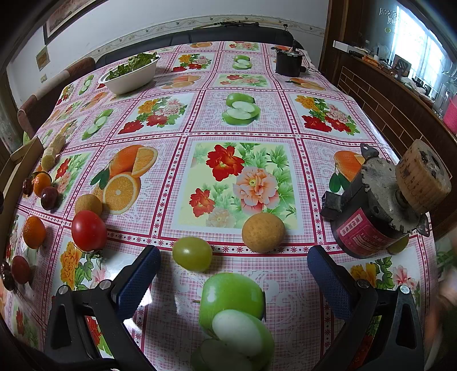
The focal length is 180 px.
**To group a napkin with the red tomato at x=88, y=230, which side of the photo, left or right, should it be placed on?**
left

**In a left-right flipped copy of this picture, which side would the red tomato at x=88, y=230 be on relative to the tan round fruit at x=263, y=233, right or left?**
right

